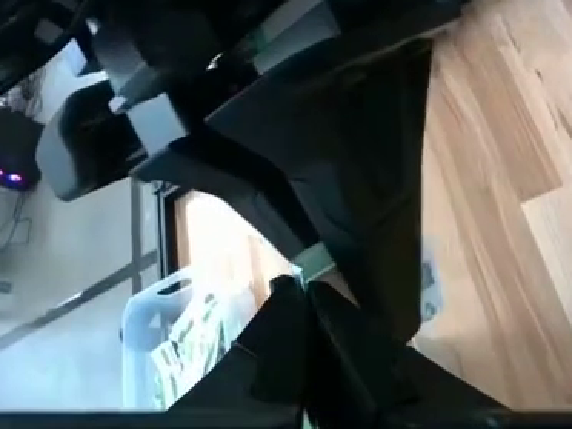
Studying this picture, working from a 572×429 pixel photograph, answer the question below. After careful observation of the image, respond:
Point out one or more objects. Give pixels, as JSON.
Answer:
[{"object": "small pale packet", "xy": [426, 282]}]

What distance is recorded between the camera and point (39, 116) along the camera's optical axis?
3.675 m

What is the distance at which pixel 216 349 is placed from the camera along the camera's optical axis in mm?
495

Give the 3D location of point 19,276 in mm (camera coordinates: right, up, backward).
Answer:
(-1754, -404, -3197)

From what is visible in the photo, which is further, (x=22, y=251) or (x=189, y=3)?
(x=22, y=251)

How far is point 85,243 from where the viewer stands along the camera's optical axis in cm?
270.5

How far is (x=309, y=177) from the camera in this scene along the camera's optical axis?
11.0cm

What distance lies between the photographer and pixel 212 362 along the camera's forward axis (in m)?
0.493

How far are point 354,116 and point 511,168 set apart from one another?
0.327 meters

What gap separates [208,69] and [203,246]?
518mm

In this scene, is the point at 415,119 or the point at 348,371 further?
the point at 415,119

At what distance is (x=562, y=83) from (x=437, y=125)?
0.332 ft

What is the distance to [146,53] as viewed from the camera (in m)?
0.108

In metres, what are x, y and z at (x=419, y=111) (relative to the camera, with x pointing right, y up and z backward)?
(0.032, 0.025, -0.121)

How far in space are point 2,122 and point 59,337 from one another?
63.27 inches

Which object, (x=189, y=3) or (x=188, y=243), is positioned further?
(x=188, y=243)

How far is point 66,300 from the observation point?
2675 millimetres

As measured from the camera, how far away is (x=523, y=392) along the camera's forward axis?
1.145 ft
